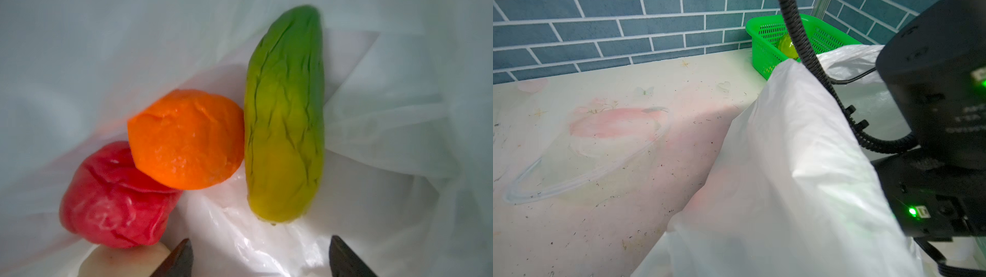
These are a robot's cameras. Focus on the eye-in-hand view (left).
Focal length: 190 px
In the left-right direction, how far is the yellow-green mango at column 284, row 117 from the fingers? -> right: 1.5 centimeters
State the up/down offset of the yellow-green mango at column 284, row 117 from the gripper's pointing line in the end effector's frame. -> up: 5.4 centimeters
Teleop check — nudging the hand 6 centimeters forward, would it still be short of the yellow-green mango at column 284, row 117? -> nope
